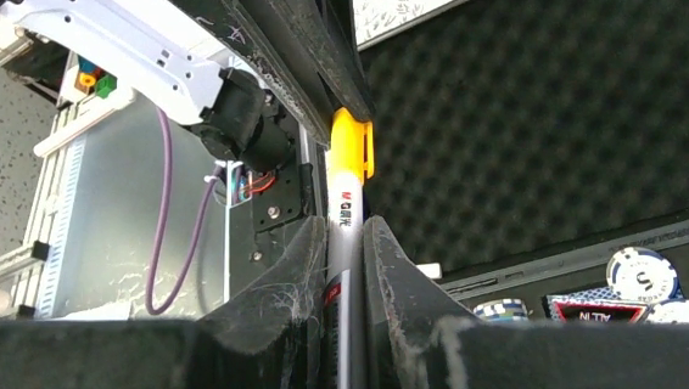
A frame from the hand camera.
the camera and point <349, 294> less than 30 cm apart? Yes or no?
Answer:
Yes
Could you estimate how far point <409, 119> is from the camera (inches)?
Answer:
It's 16.7 in away.
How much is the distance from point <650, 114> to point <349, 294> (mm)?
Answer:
Around 338 mm, point to point.
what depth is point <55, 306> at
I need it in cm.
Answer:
Estimated at 78.7 cm.
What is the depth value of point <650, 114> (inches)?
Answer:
Maybe 14.4 in.
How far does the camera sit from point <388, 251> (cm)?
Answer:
I'd estimate 11.6 cm.
